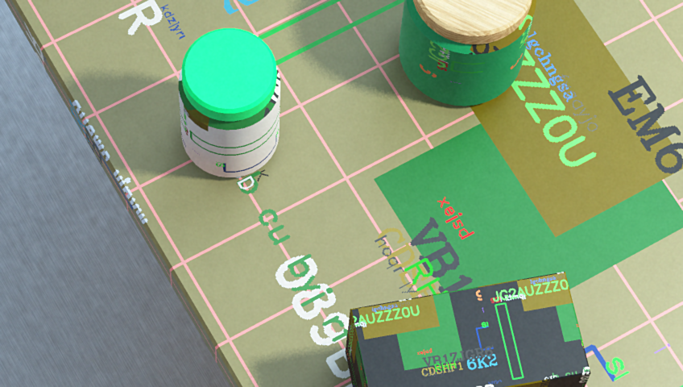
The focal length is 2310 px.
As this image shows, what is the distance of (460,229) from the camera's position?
1.43 metres

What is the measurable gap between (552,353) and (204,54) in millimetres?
269

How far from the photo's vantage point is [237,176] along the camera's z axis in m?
1.43

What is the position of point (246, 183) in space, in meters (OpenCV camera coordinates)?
(-0.059, -0.006, 1.437)

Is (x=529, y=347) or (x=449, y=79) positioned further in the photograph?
(x=449, y=79)

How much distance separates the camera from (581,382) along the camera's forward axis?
4.365 ft

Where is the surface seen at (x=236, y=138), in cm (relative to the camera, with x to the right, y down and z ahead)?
(-6.3, -3.3, 137.8)

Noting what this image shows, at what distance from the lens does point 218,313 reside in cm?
140.2

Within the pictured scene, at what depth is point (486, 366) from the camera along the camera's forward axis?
51.79 inches

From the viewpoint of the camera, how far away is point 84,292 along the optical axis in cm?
209.0

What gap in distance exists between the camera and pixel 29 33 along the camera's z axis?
1.48m

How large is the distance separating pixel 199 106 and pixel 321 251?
13.0 centimetres

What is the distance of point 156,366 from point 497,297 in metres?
0.78

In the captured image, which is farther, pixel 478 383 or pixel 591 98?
pixel 591 98

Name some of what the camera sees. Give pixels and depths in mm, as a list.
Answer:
- jar (229, 102): 1352 mm

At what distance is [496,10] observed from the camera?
137.9cm

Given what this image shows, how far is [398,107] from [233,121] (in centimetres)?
13.9

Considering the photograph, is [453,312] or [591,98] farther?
[591,98]
